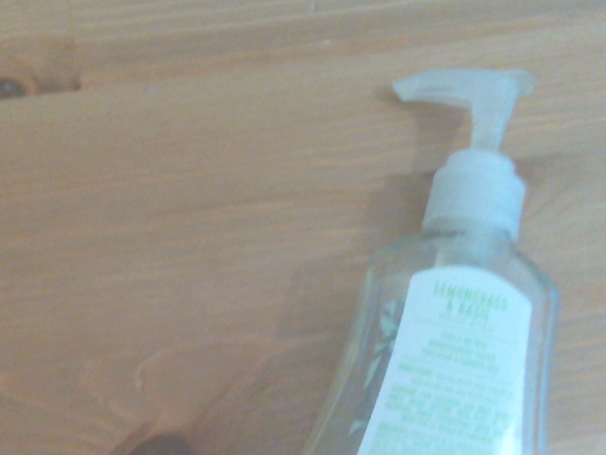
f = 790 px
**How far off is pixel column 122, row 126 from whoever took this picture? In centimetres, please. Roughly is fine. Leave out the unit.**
26

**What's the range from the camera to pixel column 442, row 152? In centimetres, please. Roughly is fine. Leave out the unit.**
26

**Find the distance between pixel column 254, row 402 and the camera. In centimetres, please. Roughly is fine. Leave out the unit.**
23

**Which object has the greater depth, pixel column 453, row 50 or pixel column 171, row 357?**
pixel column 453, row 50

